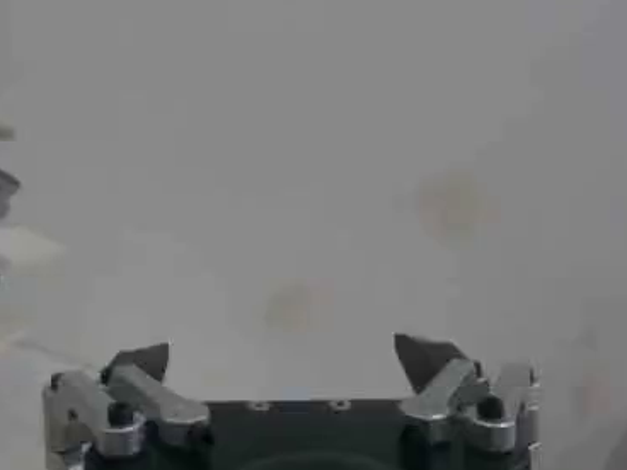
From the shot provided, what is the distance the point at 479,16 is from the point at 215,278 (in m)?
0.435

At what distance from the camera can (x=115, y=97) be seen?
63.5 centimetres

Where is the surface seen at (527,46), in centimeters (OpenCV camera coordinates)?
(24.8, -22.0, 66.5)

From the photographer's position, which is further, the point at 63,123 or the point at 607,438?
the point at 607,438

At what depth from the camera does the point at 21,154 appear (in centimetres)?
64.9

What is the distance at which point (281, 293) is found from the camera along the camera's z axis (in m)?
0.669

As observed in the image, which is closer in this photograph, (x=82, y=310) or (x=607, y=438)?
(x=82, y=310)

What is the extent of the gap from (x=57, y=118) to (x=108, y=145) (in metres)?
0.076

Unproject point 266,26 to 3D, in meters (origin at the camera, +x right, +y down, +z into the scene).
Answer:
(-0.055, -0.243, 0.636)

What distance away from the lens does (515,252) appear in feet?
2.265

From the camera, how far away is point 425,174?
67.0cm

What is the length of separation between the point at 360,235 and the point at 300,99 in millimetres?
175

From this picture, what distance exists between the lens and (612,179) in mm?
693

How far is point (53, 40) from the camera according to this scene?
0.636m

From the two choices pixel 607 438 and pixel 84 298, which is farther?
pixel 607 438

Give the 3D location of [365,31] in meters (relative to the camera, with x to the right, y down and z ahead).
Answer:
(0.059, -0.236, 0.646)

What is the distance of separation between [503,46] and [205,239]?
0.416m

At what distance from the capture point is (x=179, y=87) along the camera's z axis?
25.09 inches

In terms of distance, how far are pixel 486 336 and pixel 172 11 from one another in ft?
1.768

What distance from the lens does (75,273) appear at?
64.9 cm

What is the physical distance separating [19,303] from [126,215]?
6.81 inches
